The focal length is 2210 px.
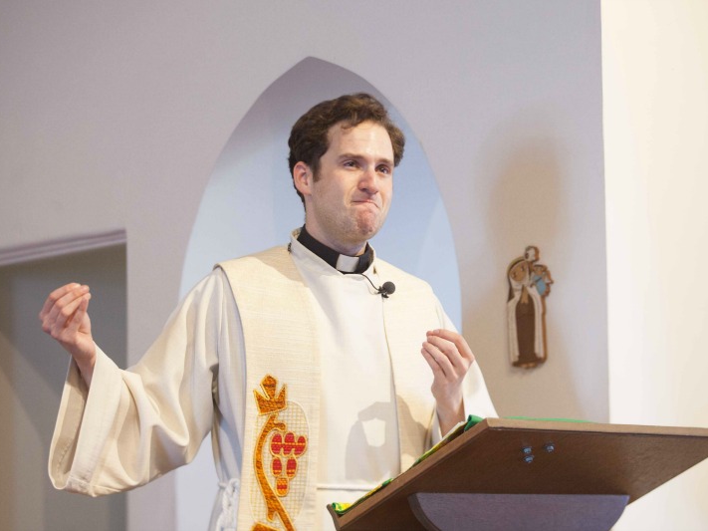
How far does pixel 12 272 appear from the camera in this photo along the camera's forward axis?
14450mm

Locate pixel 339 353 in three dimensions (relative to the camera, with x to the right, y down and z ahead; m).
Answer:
(-0.05, 0.28, 7.12)

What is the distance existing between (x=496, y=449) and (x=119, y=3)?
8091 mm

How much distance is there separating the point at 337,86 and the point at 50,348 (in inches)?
177

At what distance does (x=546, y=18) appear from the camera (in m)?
8.89

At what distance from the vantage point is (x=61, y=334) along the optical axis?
19.3ft

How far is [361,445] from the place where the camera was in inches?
269

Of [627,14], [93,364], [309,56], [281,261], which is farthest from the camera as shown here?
[309,56]

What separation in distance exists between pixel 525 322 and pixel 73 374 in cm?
287

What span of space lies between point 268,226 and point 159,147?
898 mm

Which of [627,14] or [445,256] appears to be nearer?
[627,14]

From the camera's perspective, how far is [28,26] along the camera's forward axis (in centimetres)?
1304

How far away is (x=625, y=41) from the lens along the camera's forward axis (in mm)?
8841

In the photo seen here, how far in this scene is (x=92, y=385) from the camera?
6.11 metres

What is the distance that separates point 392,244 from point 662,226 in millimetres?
3456

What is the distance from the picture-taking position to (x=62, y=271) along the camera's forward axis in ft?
48.2

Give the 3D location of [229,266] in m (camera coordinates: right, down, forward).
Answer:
(-0.41, 0.00, 7.24)

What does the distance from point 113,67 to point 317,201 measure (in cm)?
521

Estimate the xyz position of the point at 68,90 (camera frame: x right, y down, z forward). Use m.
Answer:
(-1.63, -1.00, 12.58)

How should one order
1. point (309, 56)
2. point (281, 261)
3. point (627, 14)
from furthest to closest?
point (309, 56)
point (627, 14)
point (281, 261)

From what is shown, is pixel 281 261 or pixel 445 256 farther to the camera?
pixel 445 256

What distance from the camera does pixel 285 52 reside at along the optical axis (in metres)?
10.9
